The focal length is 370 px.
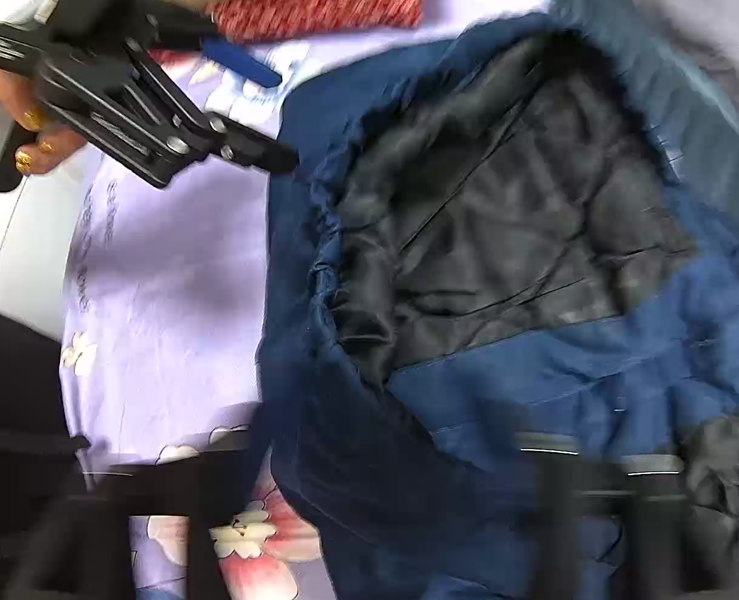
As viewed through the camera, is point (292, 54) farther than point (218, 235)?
Yes

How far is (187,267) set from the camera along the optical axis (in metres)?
0.30

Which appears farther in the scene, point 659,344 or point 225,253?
point 225,253

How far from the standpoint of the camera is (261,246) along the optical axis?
0.30 meters

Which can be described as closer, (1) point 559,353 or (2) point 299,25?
(1) point 559,353

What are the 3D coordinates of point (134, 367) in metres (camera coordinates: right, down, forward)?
(-0.208, 0.063, 0.283)

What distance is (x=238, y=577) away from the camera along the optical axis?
213 millimetres

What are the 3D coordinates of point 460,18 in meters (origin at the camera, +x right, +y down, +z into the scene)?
(0.131, -0.402, 0.413)

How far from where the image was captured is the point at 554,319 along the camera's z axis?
0.760 feet

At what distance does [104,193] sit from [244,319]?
0.865ft

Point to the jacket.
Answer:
(440, 488)

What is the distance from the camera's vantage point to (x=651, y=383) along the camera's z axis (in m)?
0.21

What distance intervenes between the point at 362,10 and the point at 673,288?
44.4cm

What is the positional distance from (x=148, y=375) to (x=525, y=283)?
309 millimetres

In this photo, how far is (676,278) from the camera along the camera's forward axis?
20.2 cm

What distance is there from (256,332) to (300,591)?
7.96 inches

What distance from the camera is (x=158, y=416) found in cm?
26.7

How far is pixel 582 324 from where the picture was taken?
0.23m
